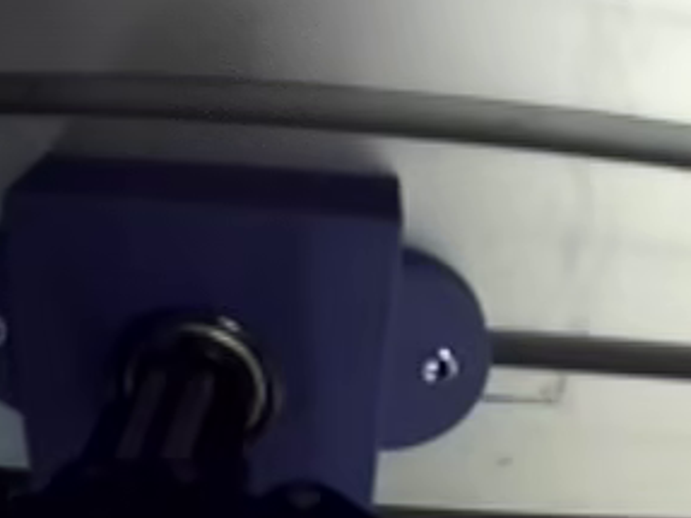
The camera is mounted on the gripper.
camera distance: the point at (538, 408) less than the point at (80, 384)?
no
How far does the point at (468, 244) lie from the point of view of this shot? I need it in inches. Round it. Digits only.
8
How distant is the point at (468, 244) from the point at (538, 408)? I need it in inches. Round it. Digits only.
2
